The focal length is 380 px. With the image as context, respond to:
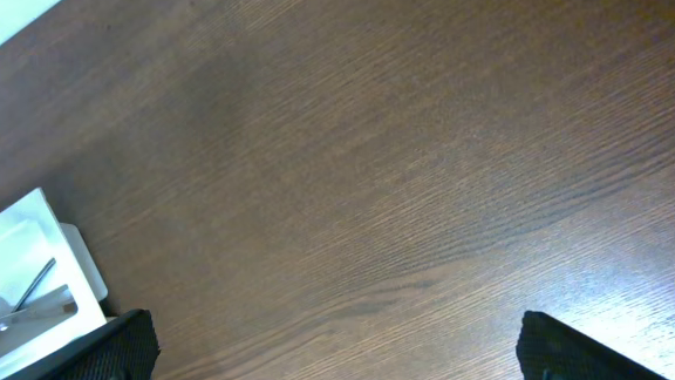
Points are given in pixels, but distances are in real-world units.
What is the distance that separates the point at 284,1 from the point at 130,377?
1.108 ft

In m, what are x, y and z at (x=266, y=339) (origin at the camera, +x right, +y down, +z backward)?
(-0.064, 0.135, -0.343)

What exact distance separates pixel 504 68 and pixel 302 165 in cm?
18.7

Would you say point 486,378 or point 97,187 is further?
point 97,187

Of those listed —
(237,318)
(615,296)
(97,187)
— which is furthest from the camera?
(97,187)

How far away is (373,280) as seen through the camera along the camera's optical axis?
0.33 m

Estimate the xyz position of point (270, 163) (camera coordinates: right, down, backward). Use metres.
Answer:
(-0.061, -0.024, -0.345)

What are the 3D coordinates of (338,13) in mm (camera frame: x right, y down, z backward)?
(0, -157, -337)

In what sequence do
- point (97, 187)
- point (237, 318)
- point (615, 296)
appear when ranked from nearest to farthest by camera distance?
point (615, 296) → point (237, 318) → point (97, 187)

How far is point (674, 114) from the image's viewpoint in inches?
11.46

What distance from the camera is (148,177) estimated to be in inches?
14.38

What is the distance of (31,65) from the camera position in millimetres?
390

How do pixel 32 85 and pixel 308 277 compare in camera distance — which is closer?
pixel 308 277

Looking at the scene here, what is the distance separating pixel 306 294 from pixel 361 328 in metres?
0.06

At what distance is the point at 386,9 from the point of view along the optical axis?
330 mm

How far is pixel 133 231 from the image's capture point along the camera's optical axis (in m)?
0.37

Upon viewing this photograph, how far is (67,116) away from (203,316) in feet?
0.81

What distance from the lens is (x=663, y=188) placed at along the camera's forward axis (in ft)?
0.96

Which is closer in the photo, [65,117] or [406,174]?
[406,174]

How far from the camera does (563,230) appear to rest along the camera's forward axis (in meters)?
0.30

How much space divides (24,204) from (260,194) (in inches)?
8.21

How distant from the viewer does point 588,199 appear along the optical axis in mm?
300

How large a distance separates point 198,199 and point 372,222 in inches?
6.45
